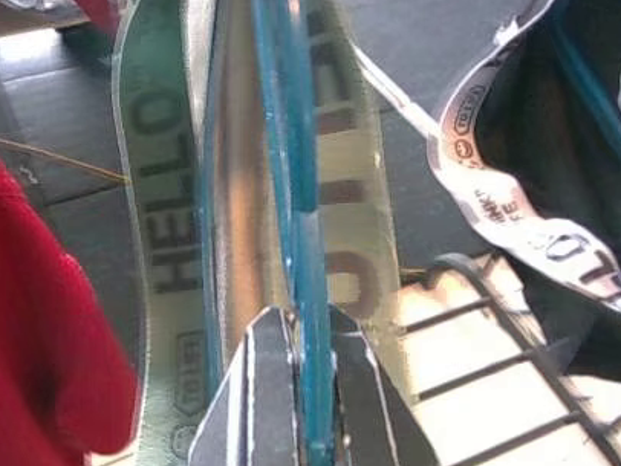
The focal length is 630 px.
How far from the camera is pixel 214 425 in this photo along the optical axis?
73 mm

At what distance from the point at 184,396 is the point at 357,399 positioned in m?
0.070

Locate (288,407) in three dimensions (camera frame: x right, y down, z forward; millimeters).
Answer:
(-3, 21, 75)

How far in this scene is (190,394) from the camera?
0.136 meters

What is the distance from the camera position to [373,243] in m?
0.139

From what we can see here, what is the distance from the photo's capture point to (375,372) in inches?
3.17

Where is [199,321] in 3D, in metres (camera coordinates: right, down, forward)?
(-0.026, 0.021, 0.144)

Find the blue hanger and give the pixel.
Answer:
[285,152]

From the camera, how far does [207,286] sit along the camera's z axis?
140 mm

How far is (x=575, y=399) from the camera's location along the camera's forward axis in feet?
3.208

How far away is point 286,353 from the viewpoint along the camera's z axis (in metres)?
0.082

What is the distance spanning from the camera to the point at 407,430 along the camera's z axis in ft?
0.244
